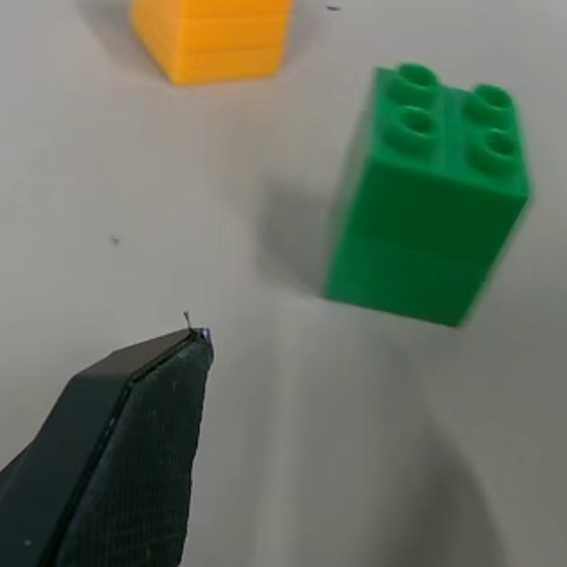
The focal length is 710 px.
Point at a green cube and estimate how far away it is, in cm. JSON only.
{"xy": [432, 202], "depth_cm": 12.7}
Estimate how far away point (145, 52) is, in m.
0.187
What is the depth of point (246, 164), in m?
0.168
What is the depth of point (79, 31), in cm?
18.6
